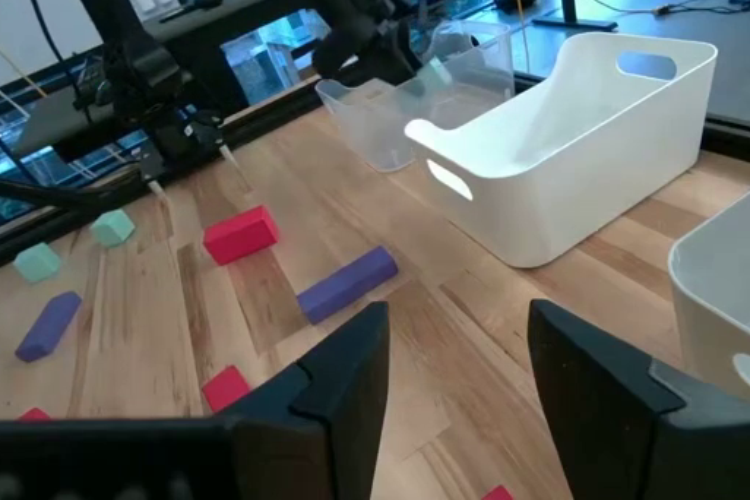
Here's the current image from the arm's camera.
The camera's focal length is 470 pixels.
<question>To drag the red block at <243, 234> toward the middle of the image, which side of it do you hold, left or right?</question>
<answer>right</answer>
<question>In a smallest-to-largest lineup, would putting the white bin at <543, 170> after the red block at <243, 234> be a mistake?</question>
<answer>no</answer>
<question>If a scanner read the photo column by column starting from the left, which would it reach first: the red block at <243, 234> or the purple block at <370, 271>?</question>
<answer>the red block</answer>
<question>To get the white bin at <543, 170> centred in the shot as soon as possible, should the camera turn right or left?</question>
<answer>right</answer>
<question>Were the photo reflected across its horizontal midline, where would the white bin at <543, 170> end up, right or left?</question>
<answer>right</answer>
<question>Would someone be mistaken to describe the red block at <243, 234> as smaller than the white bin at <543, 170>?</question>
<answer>no</answer>
